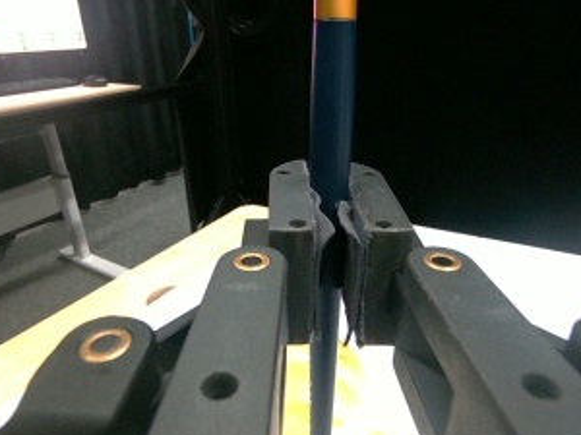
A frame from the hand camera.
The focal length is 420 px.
- pixel of the upright pen: (332, 128)
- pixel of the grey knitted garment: no grey knitted garment in this image
- camera-to-point at (459, 68) distance: 0.77 meters
